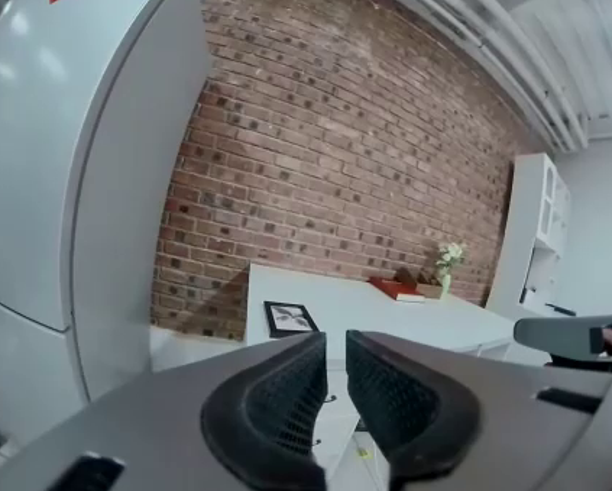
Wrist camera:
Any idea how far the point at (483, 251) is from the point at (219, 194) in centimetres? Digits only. 173.9
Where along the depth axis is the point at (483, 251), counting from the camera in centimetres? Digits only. 130.3
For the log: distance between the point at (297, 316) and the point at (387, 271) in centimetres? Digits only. 74.0
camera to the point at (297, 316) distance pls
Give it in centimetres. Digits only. 52.1
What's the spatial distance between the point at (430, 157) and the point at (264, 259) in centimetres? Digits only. 105.3
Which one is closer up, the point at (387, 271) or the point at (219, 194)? point at (219, 194)
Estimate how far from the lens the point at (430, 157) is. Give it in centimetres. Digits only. 105.6
